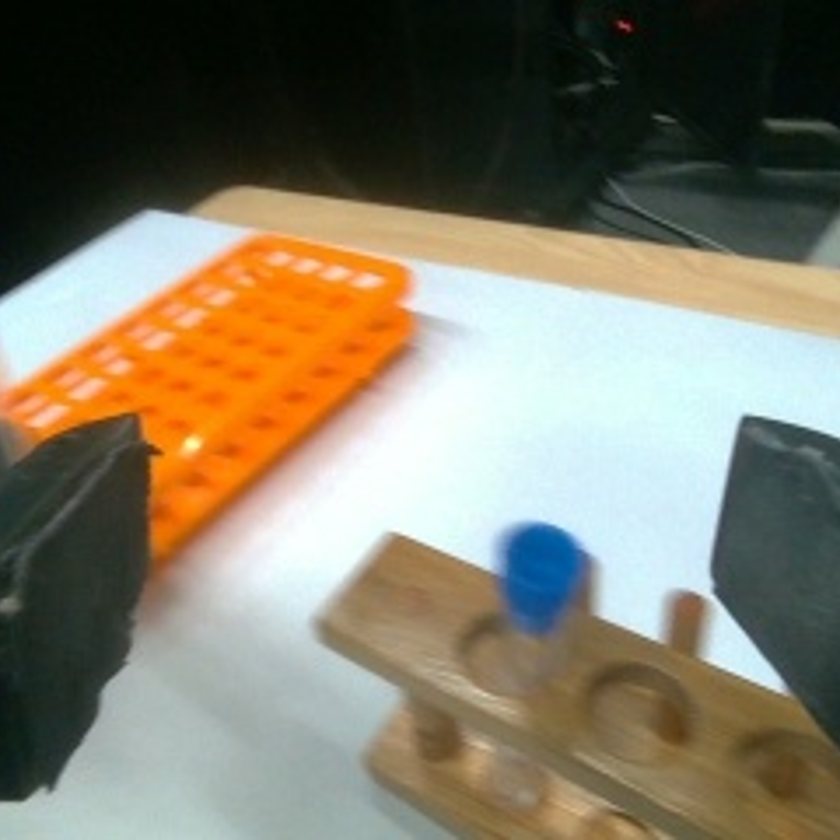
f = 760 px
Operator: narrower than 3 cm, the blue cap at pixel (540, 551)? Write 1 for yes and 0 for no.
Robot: 1
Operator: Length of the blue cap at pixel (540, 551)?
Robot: 2.1 cm
